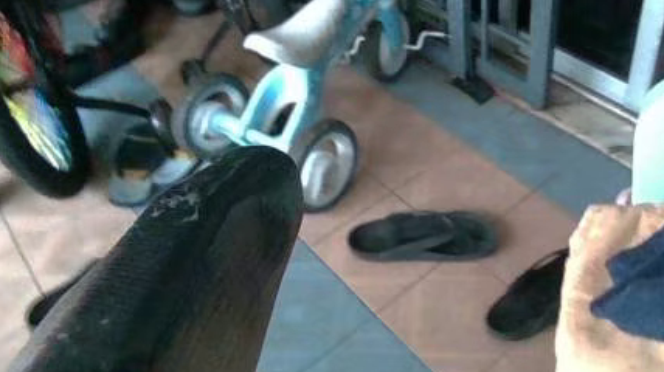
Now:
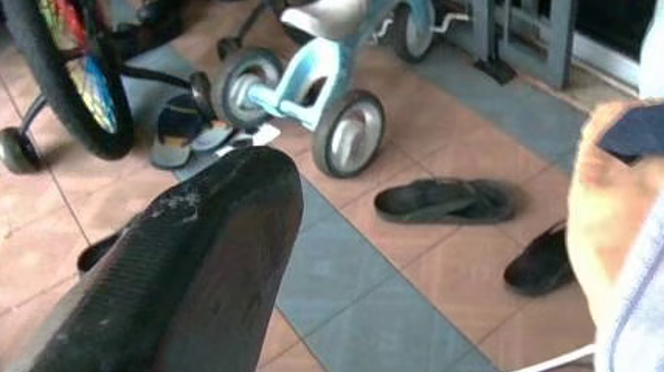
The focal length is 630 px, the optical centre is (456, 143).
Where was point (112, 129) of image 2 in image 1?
[65, 163]
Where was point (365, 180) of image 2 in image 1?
[338, 214]
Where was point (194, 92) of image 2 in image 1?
[154, 121]
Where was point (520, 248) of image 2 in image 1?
[503, 287]
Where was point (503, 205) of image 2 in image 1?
[484, 239]
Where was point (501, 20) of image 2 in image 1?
[479, 36]
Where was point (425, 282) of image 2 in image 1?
[403, 327]
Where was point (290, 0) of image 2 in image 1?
[256, 17]
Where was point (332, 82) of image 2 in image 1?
[301, 110]
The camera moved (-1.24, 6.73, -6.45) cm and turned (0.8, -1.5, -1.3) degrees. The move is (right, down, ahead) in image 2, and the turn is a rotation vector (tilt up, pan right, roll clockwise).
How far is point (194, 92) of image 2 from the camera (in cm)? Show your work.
Match in image 1: (154, 121)
Lens distortion: small
Corrected for the turn = (154, 121) rotated by (-0.8, 1.5, 1.3) degrees = (175, 123)
Parallax in y = 123 − 92 = 31 px
Pixels from centre = 123 − 143 = -20 px
Depth = (focal length × move down − pixels from centre × move ahead) ÷ parallax = (630 × 6.73 − (-20) × (-6.45)) ÷ 31 = (4239.9 − 129) ÷ 31 = 4110.9 ÷ 31 = 132.6 cm
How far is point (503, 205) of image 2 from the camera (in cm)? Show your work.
Match in image 1: (484, 239)
Lens distortion: small
Corrected for the turn = (484, 239) rotated by (-0.8, 1.5, 1.3) degrees = (498, 249)
Parallax in y = 249 − 205 = 44 px
Pixels from centre = 249 − 143 = 106 px
Depth = (focal length × move down − pixels from centre × move ahead) ÷ parallax = (630 × 6.73 − 106 × (-6.45)) ÷ 44 = (4239.9 − (-683.7)) ÷ 44 = 4923.6 ÷ 44 = 111.9 cm
